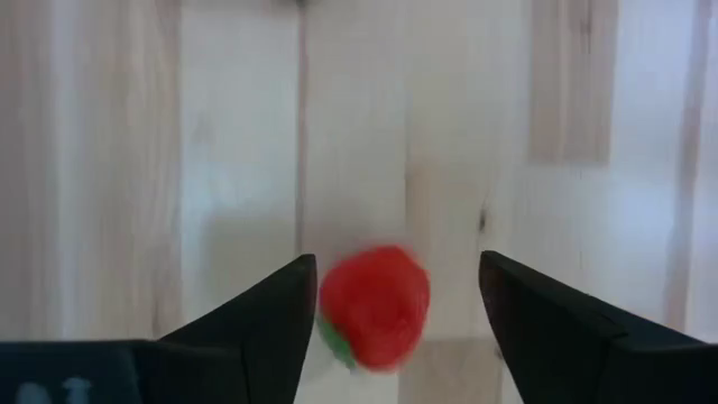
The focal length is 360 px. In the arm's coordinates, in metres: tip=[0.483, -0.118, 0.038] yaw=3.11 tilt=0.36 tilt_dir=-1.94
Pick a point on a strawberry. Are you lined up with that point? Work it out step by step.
Strawberry: at (376, 305)
Going straight down, the gripper lands at: (379, 254)
Offset right in the image ≈ -0.003 m
Offset up in the image ≈ -0.016 m
Image right, in the arm's axes = (cos(yaw), sin(yaw)) = (cos(3.11), sin(3.11)) = (-1.000, 0.032)
Image up, in the arm's axes = (-sin(yaw), cos(yaw)) = (-0.032, -1.000)
Move = offset right × image right + offset up × image up = -0.003 × (-1.000, 0.032) + (-0.016) × (-0.032, -1.000) = (0.004, 0.016) m
Goal = tip + move = (0.483, -0.118) + (0.004, 0.016) = (0.487, -0.102) m
Length of the move = √(0.004² + 0.016²) = 0.016 m
Lined up (within 0.02 m)? 0.016 < 0.02, so yes
